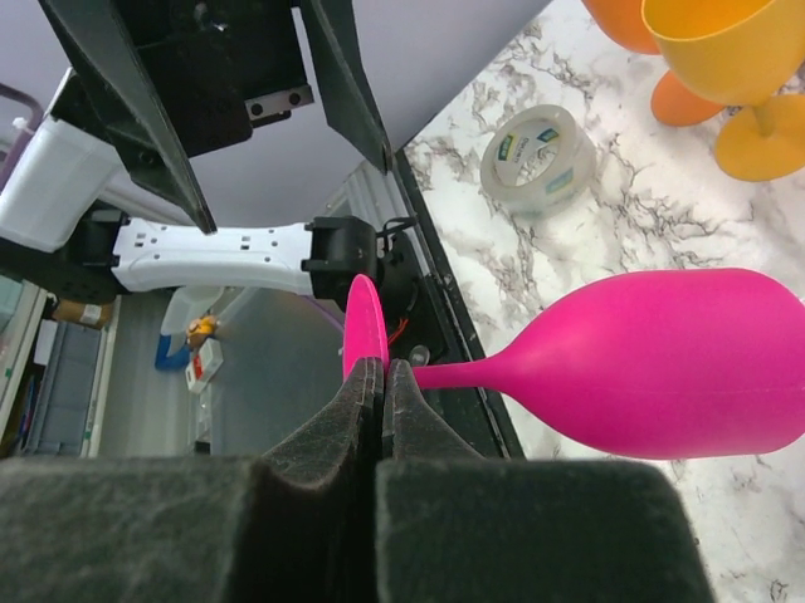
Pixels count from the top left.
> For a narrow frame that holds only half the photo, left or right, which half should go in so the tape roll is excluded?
left
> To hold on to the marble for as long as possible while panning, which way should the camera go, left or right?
right
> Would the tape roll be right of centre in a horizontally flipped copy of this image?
no
